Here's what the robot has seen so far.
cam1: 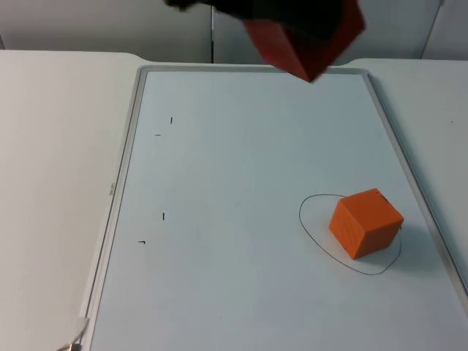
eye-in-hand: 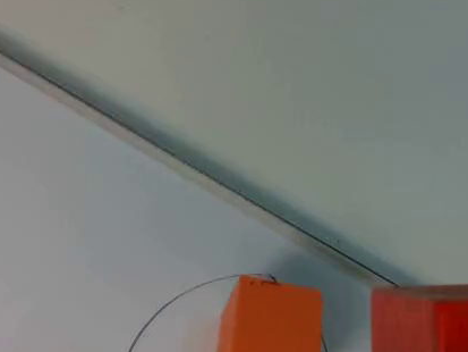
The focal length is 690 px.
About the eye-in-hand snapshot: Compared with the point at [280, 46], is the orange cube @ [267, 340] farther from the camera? No
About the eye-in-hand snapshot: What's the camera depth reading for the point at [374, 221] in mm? 498 mm
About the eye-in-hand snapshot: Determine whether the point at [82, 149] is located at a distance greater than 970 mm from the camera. No
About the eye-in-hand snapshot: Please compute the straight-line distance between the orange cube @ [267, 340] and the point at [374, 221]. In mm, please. 175 mm
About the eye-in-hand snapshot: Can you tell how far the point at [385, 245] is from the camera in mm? 487 mm
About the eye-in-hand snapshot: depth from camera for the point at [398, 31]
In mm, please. 636 mm
